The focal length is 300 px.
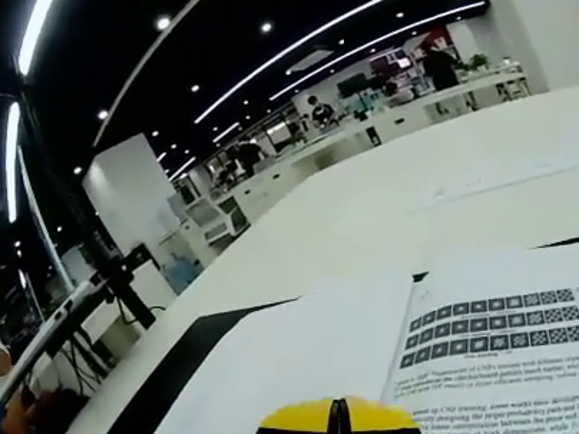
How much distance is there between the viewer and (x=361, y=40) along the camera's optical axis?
5511 millimetres

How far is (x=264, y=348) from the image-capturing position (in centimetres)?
21.2

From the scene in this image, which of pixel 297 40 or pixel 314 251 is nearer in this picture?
pixel 314 251

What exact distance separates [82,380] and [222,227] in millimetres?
2154

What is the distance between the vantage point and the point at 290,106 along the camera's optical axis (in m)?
5.848

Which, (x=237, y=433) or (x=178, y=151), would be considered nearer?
(x=237, y=433)

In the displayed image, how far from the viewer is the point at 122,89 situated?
3114mm

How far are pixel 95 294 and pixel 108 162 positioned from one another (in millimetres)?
4645

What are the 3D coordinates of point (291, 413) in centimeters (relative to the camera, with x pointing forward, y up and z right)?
(8.2, -6.2, -0.1)

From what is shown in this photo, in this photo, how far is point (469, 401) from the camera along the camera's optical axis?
0.269 ft

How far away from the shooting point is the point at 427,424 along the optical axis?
8.4 centimetres

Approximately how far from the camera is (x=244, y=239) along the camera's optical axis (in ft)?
2.123

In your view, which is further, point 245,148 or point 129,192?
point 245,148

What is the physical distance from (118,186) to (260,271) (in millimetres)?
4615

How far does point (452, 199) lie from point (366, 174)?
1.080 ft

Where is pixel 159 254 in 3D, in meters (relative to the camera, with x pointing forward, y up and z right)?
(4.224, -0.484, -1.949)

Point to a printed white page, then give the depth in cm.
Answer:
(551, 406), 5.7 cm

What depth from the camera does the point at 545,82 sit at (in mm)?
1546
